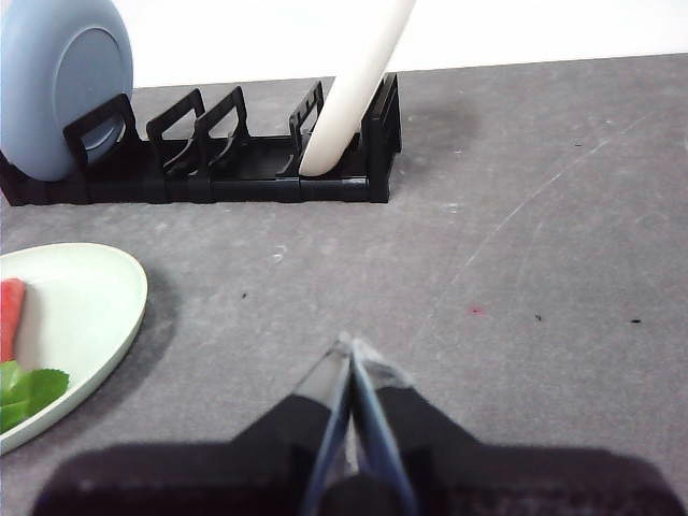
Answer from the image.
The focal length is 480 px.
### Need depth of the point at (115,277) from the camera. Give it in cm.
35.5 centimetres

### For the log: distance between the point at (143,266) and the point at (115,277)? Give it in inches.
1.4 inches

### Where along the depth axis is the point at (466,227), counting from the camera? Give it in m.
0.378 metres

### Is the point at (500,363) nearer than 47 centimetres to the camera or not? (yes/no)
yes

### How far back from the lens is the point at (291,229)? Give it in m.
0.407 metres

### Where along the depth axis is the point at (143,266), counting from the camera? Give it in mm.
390 millimetres

